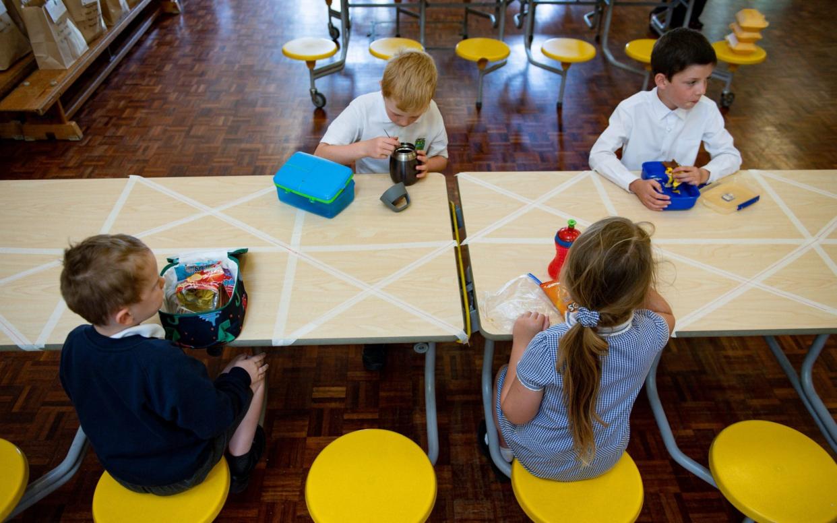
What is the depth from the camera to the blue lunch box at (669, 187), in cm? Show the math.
Opposite edges: (645, 162), (690, 208)
Physical size across the view ≈ 20.5 cm
Size in pixels = √((690 − 645)² + (208 − 162)²) = 64 px
Focal length ≈ 570 px
Distance = focal length × physical size / size in pixels = 570 × 20.5 / 64 = 182.6 cm
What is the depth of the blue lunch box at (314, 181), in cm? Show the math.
Opposite edges: (276, 171), (354, 199)
Physical size across the view ≈ 24.5 cm
Size in pixels = √((354 − 276)² + (199 − 171)²) = 83 px
Distance = focal length × physical size / size in pixels = 570 × 24.5 / 83 = 168.3 cm
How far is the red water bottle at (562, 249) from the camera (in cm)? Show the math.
Opposite edges: (574, 220), (548, 274)
Physical size across the view ≈ 16.2 cm
Size in pixels = √((574 − 548)² + (274 − 220)²) = 60 px
Distance = focal length × physical size / size in pixels = 570 × 16.2 / 60 = 153.9 cm
